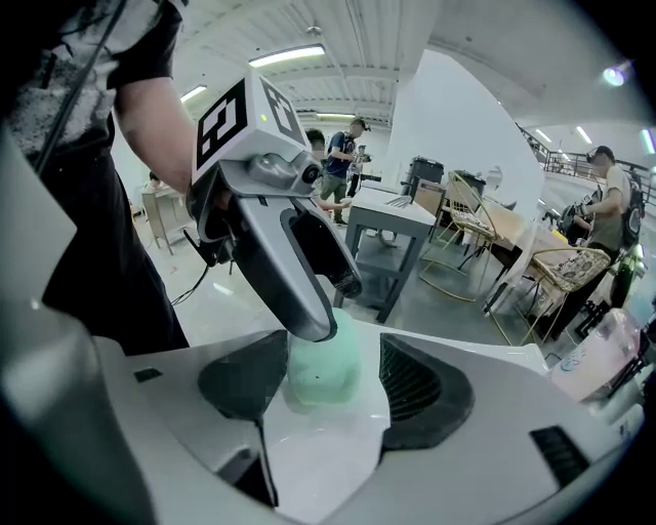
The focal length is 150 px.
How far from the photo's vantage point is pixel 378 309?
3.494ft

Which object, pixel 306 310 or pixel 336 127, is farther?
pixel 336 127

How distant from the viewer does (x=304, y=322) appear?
0.336 ft

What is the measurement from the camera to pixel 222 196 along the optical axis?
10.6cm

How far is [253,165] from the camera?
0.10 metres

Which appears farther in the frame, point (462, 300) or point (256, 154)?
point (462, 300)

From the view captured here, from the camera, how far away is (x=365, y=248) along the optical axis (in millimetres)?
1058

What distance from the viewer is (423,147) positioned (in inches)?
80.60

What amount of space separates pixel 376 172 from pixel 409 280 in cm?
453.2

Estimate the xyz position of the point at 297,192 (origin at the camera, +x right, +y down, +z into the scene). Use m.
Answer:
(-0.030, -0.062, 0.139)

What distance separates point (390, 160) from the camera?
2133 millimetres

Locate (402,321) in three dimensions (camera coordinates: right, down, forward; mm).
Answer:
(390, 345, 759)

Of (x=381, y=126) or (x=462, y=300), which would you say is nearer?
(x=462, y=300)

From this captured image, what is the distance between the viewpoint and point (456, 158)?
2.07m

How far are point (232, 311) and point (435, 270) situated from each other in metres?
1.65

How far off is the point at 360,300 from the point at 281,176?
0.99m

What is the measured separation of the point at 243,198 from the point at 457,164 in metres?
3.57
